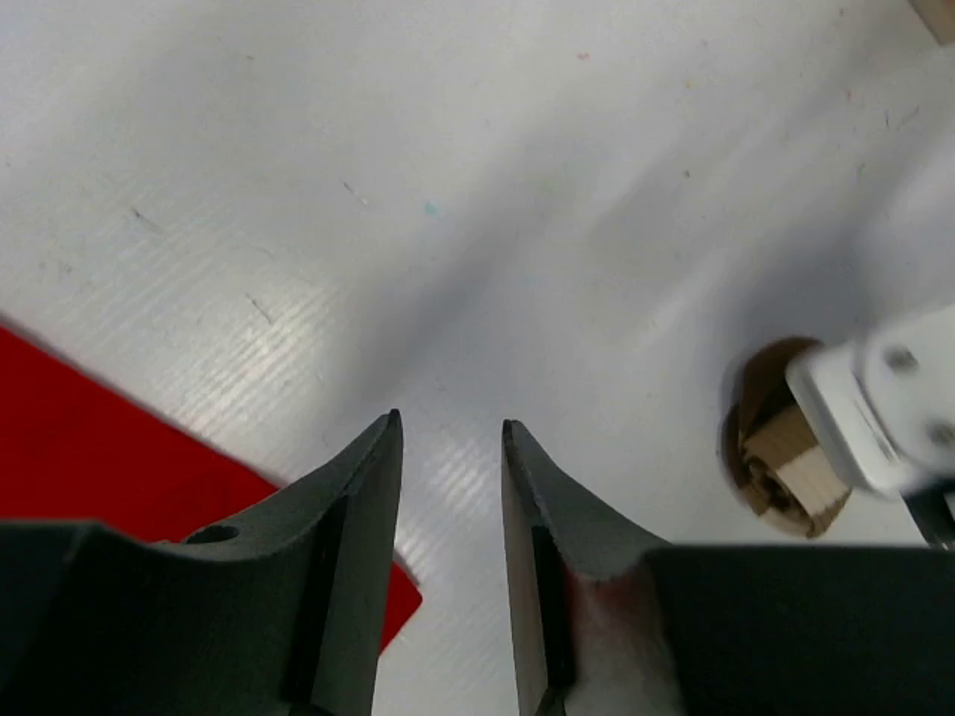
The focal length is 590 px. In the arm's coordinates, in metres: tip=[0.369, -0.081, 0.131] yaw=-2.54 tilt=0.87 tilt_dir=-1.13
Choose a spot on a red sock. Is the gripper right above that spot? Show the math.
Red sock: pixel (105, 433)
Where the gripper would land: (415, 392)
Offset right in the image ~ -0.128 m
Offset up in the image ~ -0.015 m
Image right, in the arm's axes = (cos(yaw), sin(yaw)) = (cos(-2.54), sin(-2.54)) = (-0.824, -0.566)
Image up, in the arm's axes = (-sin(yaw), cos(yaw)) = (0.566, -0.824)
Move = offset right * image right + offset up * image up = -0.128 * (-0.824, -0.566) + (-0.015) * (0.566, -0.824) = (0.097, 0.085) m
Goal = tip + move = (0.369, -0.081) + (0.097, 0.085) = (0.466, 0.004) m
Distance to move = sqrt(0.097**2 + 0.085**2) = 0.129 m
Lined up (within 0.02 m)? 0.129 >= 0.02, so no
